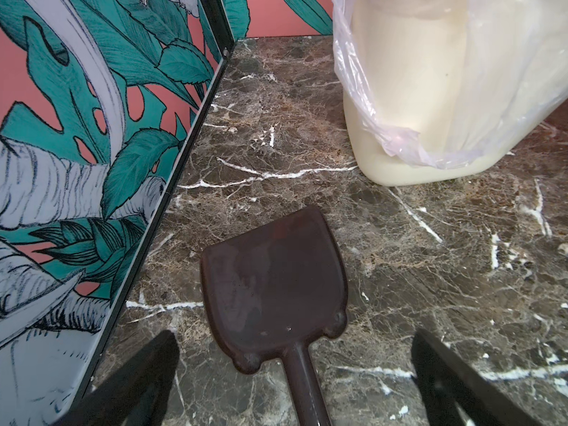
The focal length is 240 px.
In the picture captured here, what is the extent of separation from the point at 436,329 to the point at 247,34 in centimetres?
62.3

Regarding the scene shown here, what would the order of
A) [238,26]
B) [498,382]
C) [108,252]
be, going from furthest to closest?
1. [238,26]
2. [108,252]
3. [498,382]

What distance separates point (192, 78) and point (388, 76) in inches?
16.90

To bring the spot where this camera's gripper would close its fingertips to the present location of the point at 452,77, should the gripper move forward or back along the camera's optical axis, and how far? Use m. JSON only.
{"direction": "forward", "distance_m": 0.061}

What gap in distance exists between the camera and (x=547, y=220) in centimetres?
26.2

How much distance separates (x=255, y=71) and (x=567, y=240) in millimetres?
509

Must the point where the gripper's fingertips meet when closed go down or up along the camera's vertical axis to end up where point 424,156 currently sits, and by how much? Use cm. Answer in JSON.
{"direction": "up", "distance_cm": 9.2}

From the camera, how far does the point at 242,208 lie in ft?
1.117

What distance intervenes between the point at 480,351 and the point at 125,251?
0.463m

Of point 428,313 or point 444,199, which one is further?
point 444,199

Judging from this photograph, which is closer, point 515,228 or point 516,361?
point 516,361

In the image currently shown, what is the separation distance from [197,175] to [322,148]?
0.198m

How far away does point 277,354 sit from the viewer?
254mm

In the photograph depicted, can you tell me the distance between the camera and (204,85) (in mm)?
520

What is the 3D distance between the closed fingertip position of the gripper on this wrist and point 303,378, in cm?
18.1

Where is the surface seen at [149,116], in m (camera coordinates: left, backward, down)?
(0.216, -0.389, -0.145)

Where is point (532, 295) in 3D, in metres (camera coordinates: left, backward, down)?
(-0.255, -0.238, 0.080)

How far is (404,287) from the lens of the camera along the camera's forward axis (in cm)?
26.3

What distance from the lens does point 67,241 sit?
29.6 centimetres

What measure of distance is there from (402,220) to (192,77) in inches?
18.25

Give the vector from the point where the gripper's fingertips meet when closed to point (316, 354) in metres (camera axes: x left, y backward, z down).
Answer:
(-0.031, -0.158, 0.091)

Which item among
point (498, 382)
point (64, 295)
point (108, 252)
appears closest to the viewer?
point (498, 382)

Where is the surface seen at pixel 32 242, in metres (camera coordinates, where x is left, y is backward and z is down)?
(0.266, -0.263, 0.030)

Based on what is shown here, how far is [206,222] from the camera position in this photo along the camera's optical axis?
1.118 ft

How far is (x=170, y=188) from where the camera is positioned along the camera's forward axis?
431mm

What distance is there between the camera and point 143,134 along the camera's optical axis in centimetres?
38.1
